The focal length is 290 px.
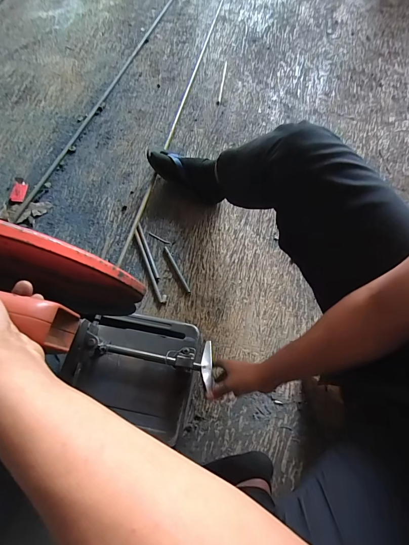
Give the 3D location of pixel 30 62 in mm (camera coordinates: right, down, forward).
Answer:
(-679, -818, 1114)

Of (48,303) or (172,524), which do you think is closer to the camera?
(172,524)

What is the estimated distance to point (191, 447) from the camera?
620 mm

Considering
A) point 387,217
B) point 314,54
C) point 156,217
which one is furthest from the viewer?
point 314,54

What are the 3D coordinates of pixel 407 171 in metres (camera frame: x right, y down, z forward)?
(0.678, -0.339, 0.955)

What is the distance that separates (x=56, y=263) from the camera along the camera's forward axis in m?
0.31

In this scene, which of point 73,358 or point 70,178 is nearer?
point 73,358

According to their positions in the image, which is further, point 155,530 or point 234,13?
point 234,13

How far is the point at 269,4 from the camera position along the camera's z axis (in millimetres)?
1279

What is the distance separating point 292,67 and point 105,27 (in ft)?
2.63

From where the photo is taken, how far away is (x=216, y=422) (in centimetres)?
64.3

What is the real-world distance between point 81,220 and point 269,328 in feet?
2.02

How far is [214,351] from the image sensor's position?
2.314 feet

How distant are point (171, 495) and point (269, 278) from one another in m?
0.69

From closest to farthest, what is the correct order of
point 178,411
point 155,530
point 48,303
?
point 155,530 → point 48,303 → point 178,411

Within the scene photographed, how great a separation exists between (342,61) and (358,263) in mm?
1135

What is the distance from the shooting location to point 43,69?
1.10m

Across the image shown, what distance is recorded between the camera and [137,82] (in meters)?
1.08

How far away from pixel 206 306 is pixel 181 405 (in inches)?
9.83

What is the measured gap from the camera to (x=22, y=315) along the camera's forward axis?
8.26 inches

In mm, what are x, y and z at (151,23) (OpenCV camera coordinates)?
(-228, -1077, 1237)

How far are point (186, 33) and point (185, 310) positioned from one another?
121.0 centimetres

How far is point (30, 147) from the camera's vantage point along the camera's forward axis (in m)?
0.94
